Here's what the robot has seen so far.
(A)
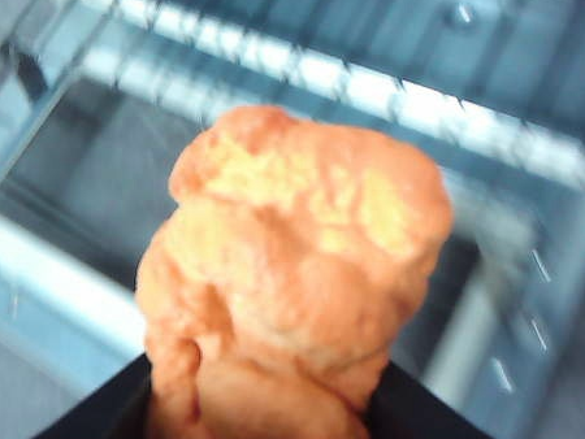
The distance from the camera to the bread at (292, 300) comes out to 88 mm.
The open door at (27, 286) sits 307 mm from the camera.
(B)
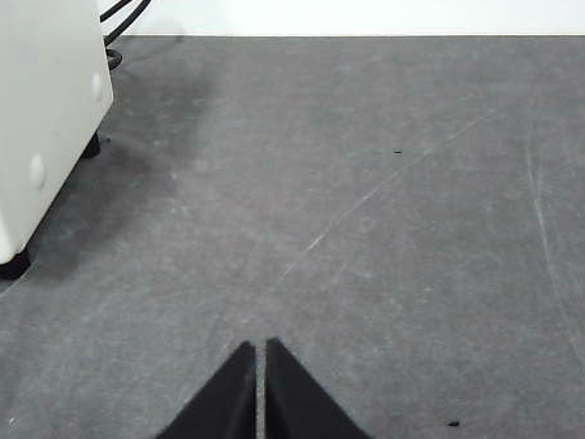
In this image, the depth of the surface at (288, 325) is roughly 293 mm.
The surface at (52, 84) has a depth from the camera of 324 mm.
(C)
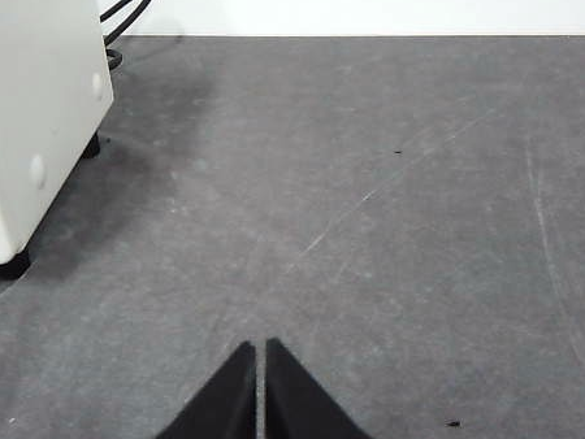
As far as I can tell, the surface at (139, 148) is 448 mm from the camera.
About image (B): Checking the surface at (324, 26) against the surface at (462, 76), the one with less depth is the surface at (462, 76).
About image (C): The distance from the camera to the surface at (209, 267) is 331 mm.
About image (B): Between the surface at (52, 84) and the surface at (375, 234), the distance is 207 mm.
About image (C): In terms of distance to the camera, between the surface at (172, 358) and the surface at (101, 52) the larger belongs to the surface at (101, 52).
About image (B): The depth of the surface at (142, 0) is 618 mm.
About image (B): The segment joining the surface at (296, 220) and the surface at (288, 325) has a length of 94 mm.
